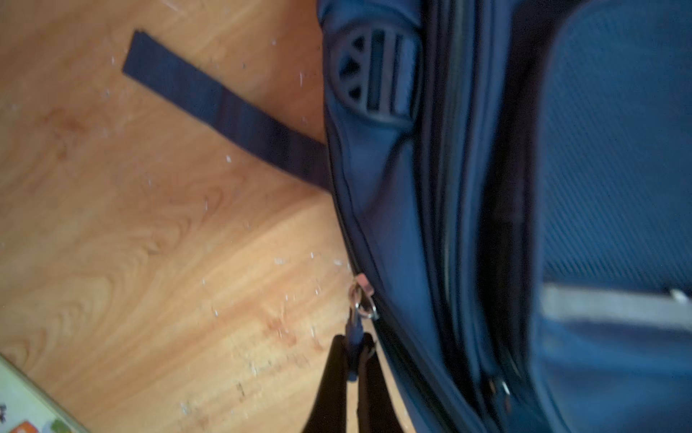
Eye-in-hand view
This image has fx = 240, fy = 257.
Next: the surface at 154,365 or the surface at 110,109, which is closer to the camera? Answer: the surface at 110,109
Along the viewing direction, how far away is the surface at 208,104? (in cm) Answer: Around 14.7 cm.
Depth check: is the surface at 124,406 in front of the surface at 201,244 from the camera's point of view? Answer: No
